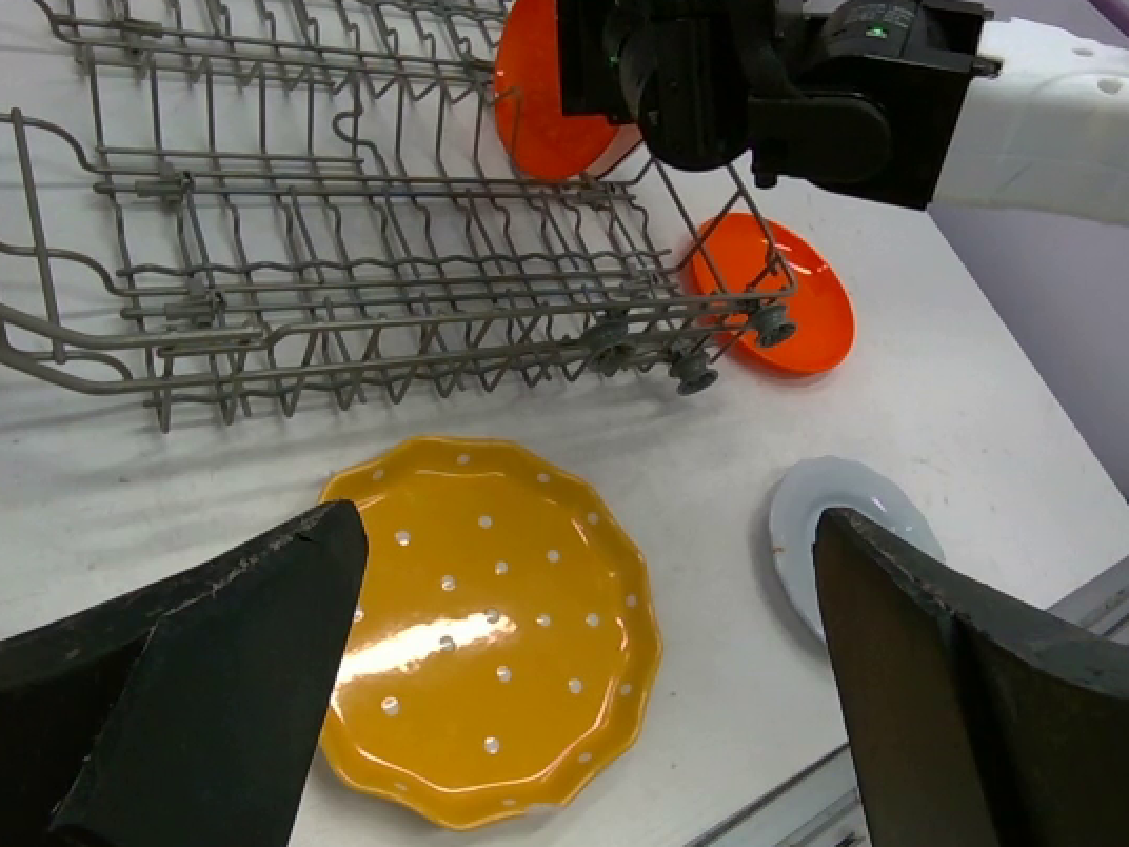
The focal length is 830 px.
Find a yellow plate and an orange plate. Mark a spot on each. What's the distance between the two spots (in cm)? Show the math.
Yellow plate: at (500, 656), depth: about 41.5 cm
Orange plate: at (552, 148), depth: about 57.7 cm
Difference across the image: about 31.1 cm
Depth difference = 57.7 - 41.5 = 16.2 cm
Distance = sqrt(difference across the image^2 + depth difference^2) = sqrt(31.1^2 + 16.2^2) = 35.1 cm
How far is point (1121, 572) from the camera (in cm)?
69.8
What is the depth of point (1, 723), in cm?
6.3
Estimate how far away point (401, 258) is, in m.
0.508
